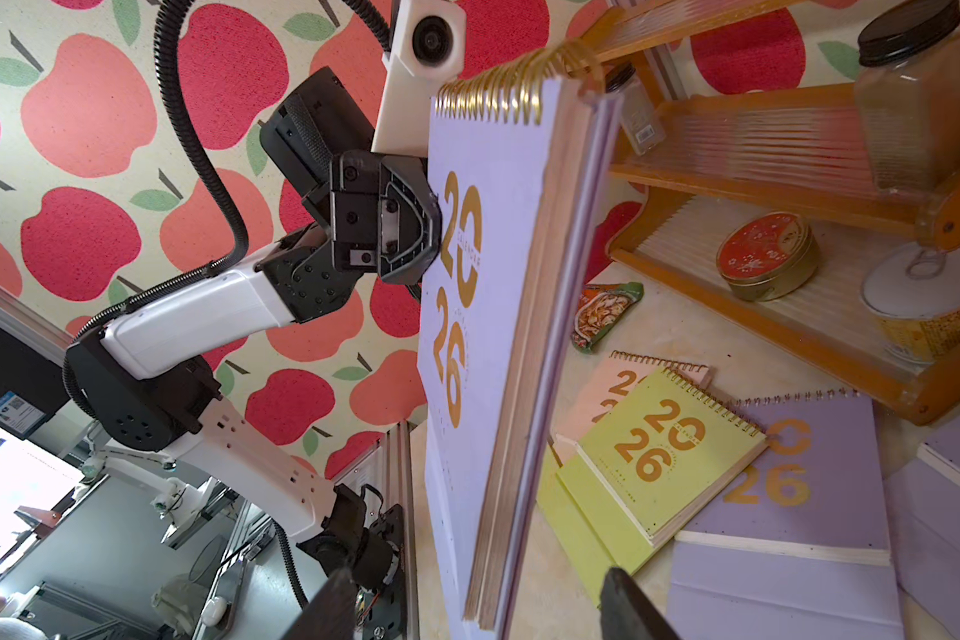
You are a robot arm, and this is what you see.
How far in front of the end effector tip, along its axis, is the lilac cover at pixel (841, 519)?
17.7 cm

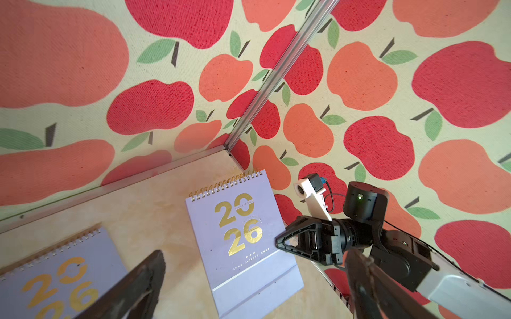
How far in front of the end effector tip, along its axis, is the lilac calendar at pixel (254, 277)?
11.0 cm

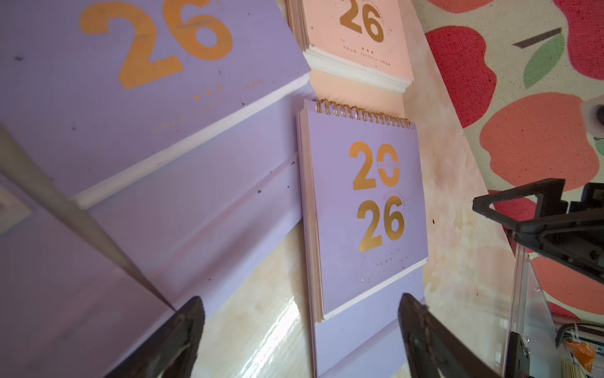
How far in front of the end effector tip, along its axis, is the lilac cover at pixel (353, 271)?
5.2 cm

